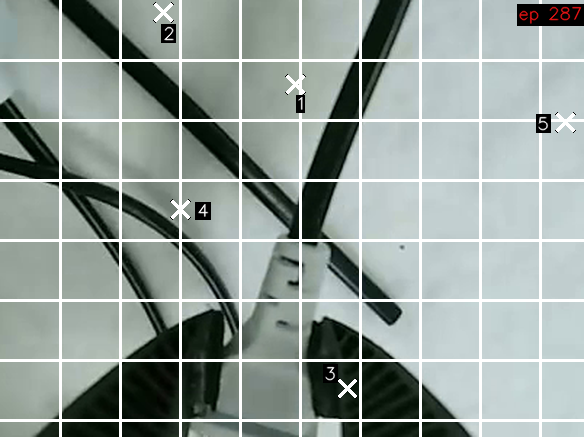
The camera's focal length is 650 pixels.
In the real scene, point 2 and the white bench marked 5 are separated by 89 mm, point to point.
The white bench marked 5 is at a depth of 145 mm.
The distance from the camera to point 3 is 107 mm.
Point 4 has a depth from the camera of 161 mm.
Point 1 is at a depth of 144 mm.
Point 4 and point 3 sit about 72 mm from each other.
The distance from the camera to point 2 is 138 mm.
